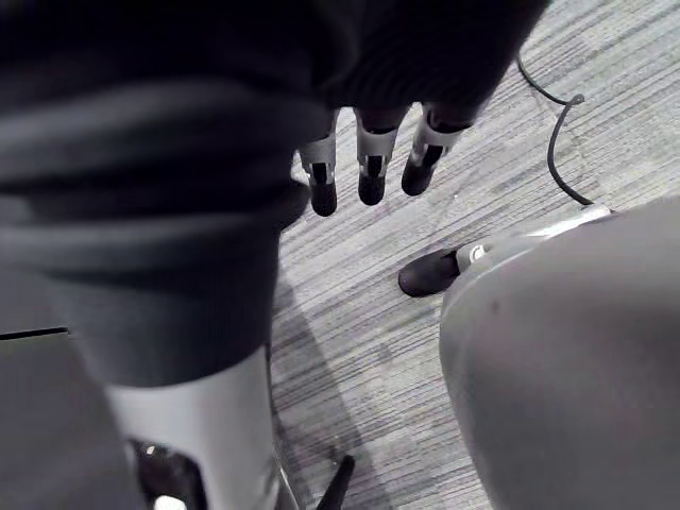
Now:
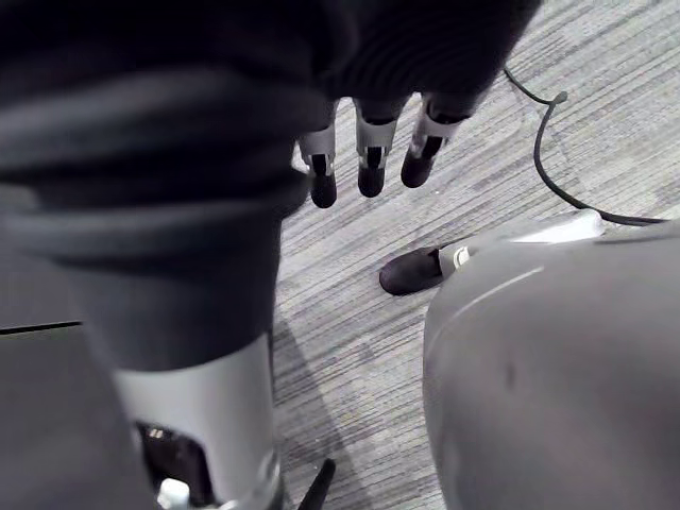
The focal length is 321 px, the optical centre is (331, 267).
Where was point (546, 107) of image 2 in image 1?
[562, 109]
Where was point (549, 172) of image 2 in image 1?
[569, 176]
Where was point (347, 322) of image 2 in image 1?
[366, 322]
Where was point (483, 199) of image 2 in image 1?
[502, 202]
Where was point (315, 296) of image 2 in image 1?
[335, 297]
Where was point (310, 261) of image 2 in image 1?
[330, 263]
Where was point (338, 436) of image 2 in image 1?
[357, 433]
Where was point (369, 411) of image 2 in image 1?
[387, 410]
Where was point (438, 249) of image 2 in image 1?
[456, 249]
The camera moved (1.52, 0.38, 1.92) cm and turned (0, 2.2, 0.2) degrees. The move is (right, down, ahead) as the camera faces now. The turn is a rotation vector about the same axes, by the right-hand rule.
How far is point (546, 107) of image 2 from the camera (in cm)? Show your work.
In image 1: (562, 109)
Lens distortion: small
Corrected for the turn = (562, 109) rotated by (0, -2.2, -0.2) degrees = (543, 112)
Shift in y = 112 - 107 = 5 px, too small to triangulate
Estimated depth ≈ 54.2 cm
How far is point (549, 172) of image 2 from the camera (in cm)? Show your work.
In image 1: (569, 176)
Lens distortion: small
Corrected for the turn = (569, 176) rotated by (0, -2.2, -0.2) degrees = (550, 178)
Shift in y = 178 - 172 = 6 px, too small to triangulate
Estimated depth ≈ 53.8 cm
